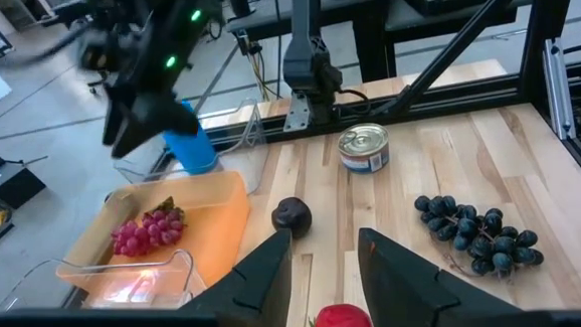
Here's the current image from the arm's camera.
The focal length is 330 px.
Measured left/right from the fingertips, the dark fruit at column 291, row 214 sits 20 mm left.
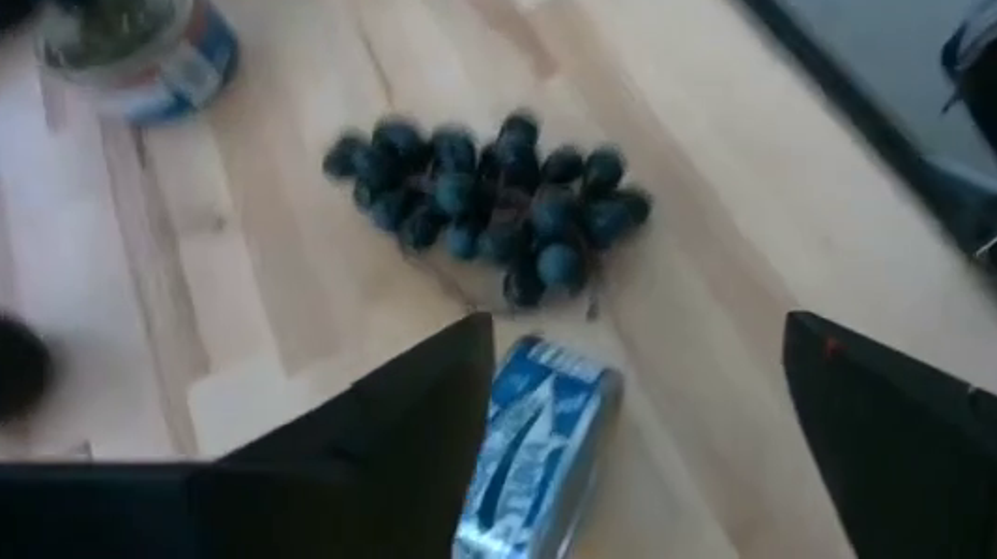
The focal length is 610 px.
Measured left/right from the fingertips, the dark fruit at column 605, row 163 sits 3 mm left.
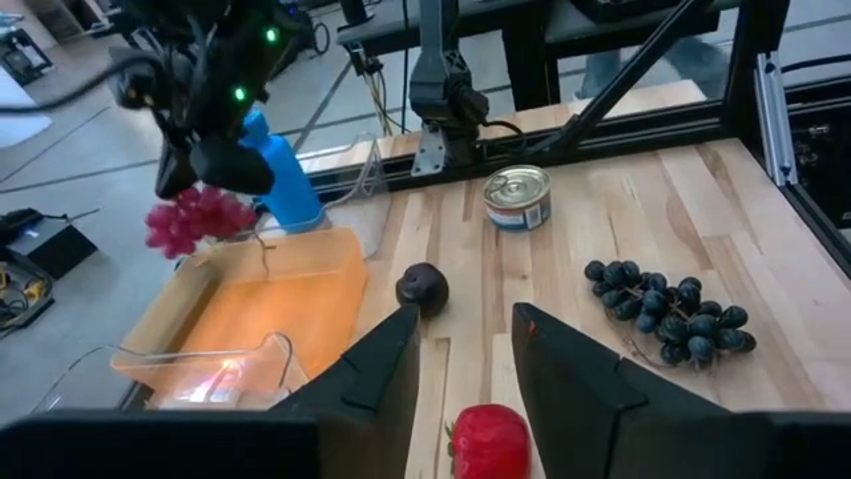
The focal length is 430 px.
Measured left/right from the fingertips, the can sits 96 mm right.
